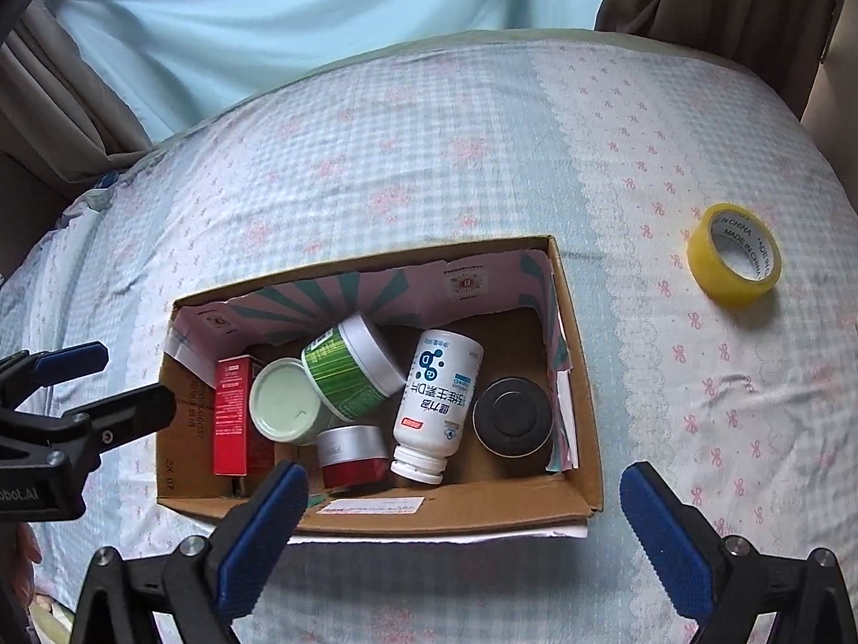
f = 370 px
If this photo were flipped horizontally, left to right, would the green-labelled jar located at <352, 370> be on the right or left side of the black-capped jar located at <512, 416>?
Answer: right
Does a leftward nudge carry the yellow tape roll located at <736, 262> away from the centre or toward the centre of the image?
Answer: toward the centre
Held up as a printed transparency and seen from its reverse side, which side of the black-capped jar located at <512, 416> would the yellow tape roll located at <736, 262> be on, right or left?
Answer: left
